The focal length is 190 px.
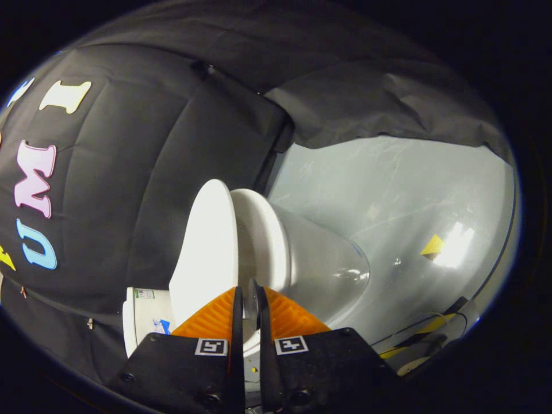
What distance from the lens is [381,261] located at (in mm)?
450

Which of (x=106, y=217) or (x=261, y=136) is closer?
(x=106, y=217)

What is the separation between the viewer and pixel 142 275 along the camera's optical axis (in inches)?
28.66

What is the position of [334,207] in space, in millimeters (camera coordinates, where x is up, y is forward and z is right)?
(0, 639, 207)

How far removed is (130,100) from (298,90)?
628 mm

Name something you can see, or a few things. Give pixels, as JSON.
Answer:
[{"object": "yellow marker", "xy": [432, 246]}, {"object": "bowl", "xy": [329, 270]}]

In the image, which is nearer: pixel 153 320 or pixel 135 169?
pixel 153 320

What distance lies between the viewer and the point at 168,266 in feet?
2.609

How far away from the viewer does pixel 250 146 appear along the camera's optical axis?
77.9cm

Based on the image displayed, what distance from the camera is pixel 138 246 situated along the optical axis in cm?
66.4

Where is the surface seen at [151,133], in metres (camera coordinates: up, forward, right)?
(0.310, 0.515, -0.428)

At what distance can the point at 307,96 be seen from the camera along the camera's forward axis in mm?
625

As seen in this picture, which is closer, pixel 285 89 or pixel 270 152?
pixel 285 89

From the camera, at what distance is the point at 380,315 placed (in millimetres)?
374

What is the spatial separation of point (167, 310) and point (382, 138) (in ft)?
3.008

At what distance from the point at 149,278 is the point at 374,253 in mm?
1018

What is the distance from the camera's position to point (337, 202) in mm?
637

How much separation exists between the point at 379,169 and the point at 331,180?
198 millimetres
